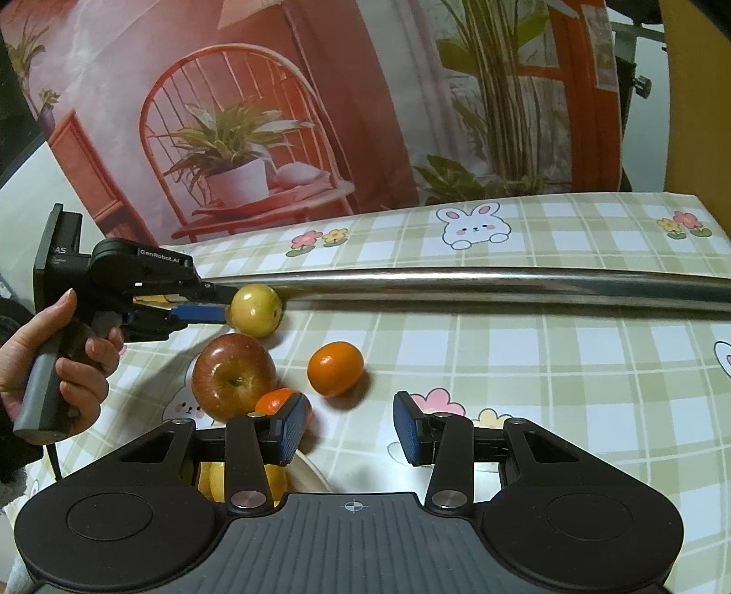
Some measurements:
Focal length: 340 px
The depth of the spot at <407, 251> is 34.0 cm.
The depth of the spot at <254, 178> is 61.8 cm.
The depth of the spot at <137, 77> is 44.8 cm.
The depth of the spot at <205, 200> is 67.5 cm.
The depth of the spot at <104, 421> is 30.7 cm.
